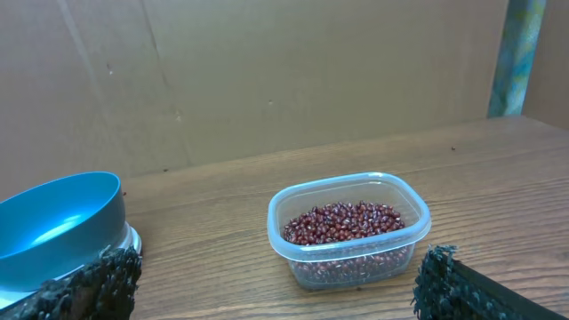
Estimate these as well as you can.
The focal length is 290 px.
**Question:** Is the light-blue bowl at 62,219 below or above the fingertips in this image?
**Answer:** Above.

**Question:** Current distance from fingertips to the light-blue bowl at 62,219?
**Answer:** 43.4 cm.

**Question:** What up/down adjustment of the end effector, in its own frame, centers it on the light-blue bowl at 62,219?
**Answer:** Down 17.1 cm.

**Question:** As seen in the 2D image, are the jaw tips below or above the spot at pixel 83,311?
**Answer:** Above.

